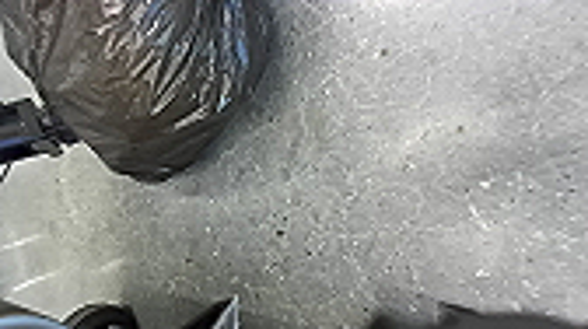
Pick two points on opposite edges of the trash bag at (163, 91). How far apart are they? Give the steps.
Physical span ≈ 20.8 cm
Opposite edges: (40, 91), (250, 91)
Span in the image = 250 - 40 = 210 px
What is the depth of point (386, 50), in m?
0.296
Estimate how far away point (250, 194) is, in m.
0.413
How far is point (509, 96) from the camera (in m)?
0.248
